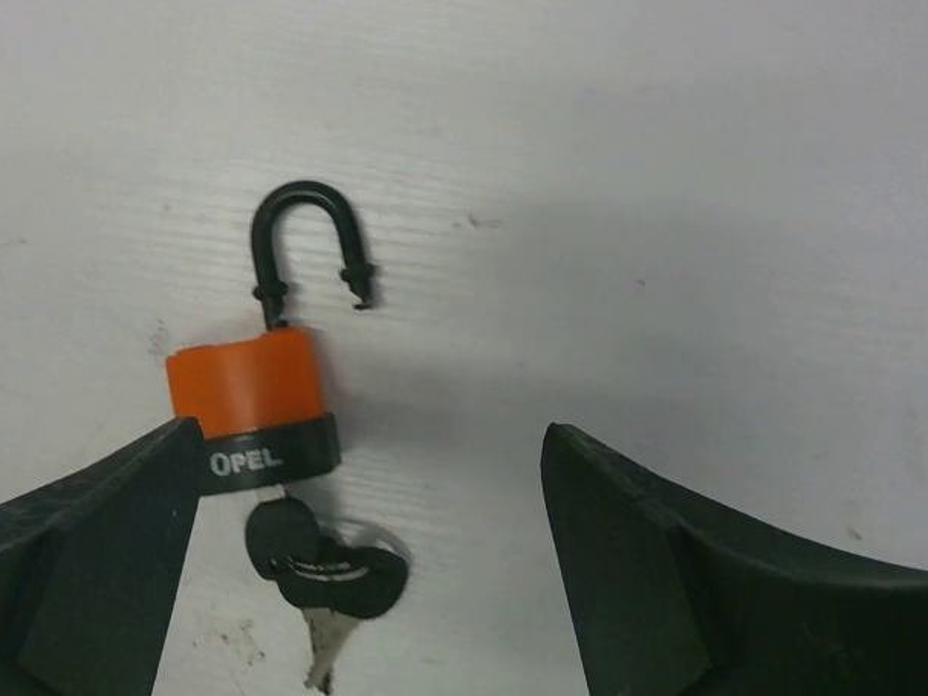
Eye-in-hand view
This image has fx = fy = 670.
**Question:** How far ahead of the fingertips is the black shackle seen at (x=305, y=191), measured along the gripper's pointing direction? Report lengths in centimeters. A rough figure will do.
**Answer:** 8 cm

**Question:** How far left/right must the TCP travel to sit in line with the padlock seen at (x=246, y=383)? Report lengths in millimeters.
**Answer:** 34 mm to the left

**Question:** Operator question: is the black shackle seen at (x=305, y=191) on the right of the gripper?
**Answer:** no

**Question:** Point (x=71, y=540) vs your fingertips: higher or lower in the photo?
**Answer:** lower

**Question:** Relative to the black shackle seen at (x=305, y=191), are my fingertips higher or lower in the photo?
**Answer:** lower

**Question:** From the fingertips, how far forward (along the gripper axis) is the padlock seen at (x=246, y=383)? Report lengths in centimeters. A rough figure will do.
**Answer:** 3 cm

